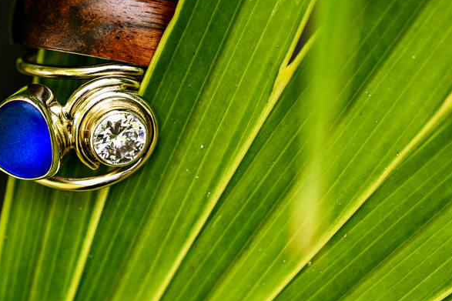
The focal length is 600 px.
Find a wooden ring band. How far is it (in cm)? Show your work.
Location: (88, 20)
Edge pixels: (13, 13), (165, 29)
Size in pixels = √((165 - 13)² + (29 - 13)²) = 153 px
Physical size ≈ 1.9 cm
Depth = focal length · physical size / size in pixels = 600 · 1.9 / 153 = 7.5 cm
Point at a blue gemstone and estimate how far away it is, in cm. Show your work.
Location: (20, 140)
Edge pixels: (4, 103), (35, 178)
Size in pixels = √((35 - 4)² + (178 - 103)²) = 81 px
Physical size ≈ 1.1 cm
Depth = focal length · physical size / size in pixels = 600 · 1.1 / 81 = 8.1 cm
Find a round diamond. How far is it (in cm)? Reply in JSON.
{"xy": [118, 138], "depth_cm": 7.5}
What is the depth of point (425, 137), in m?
0.074
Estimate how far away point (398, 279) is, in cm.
7.7
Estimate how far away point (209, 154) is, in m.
0.078
